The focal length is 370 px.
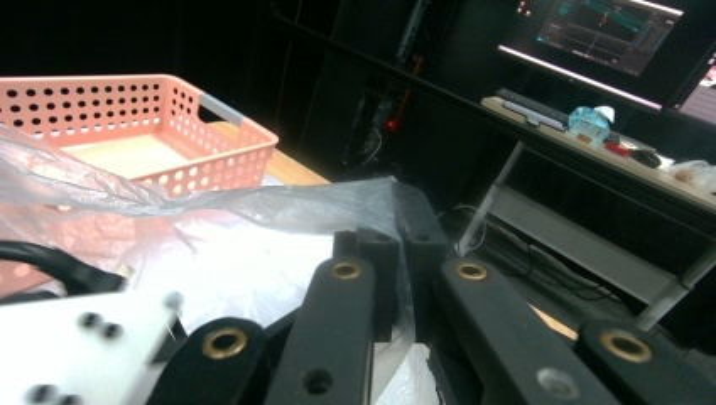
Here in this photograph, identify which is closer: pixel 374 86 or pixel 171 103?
pixel 171 103

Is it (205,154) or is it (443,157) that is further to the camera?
(443,157)

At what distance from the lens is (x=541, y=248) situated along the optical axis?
2.00 m

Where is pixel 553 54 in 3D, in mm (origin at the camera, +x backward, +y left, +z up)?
(-1357, -728, 549)

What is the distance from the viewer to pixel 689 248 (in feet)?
4.38

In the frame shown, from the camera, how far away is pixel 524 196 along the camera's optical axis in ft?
5.16

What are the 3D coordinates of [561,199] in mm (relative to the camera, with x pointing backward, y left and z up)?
(-1508, -842, 9)

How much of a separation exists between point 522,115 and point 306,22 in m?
0.87

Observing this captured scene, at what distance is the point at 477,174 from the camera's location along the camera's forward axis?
65.90 inches

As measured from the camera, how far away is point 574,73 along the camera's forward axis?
1336 mm

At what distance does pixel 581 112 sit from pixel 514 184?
0.47 metres

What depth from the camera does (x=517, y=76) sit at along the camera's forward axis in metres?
1.75

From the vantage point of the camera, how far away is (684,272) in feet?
4.28

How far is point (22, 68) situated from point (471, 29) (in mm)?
1780

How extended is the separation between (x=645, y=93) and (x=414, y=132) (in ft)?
3.40

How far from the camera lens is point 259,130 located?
431 mm

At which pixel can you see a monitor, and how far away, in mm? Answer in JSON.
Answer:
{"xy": [605, 29], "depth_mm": 1259}

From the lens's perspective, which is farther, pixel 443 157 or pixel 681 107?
pixel 443 157
